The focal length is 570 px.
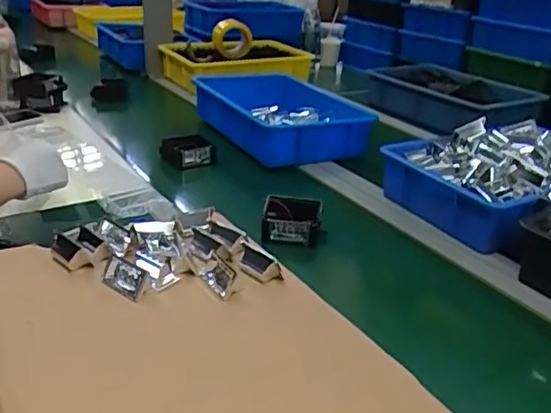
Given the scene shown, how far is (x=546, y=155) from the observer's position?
985mm

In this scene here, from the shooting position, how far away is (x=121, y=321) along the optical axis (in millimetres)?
594

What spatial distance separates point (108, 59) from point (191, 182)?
107.8 cm

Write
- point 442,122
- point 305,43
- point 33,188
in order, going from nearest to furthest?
point 33,188
point 442,122
point 305,43

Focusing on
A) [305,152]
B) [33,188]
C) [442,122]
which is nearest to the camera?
[33,188]

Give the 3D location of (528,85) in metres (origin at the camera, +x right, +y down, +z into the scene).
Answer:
(0.681, -0.327, 1.542)

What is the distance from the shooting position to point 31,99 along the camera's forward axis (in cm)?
137.1

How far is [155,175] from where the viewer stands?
4.044 feet

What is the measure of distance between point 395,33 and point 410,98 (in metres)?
0.61

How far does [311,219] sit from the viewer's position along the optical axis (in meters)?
0.91

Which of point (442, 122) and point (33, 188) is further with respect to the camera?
point (442, 122)

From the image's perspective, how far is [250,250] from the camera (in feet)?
2.44

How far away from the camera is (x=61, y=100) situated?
1495mm

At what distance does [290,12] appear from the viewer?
6.590 ft

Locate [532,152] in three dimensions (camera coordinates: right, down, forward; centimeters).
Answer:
(45.4, -9.5, 101.1)

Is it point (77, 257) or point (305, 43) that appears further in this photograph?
point (305, 43)

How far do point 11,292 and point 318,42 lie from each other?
1649 mm

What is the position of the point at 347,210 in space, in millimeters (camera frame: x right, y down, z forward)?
(117, 7, 924)

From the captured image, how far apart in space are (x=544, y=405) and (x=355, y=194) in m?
0.48

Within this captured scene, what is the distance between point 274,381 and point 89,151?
828mm

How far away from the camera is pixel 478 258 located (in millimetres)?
860

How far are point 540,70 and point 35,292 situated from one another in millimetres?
1388
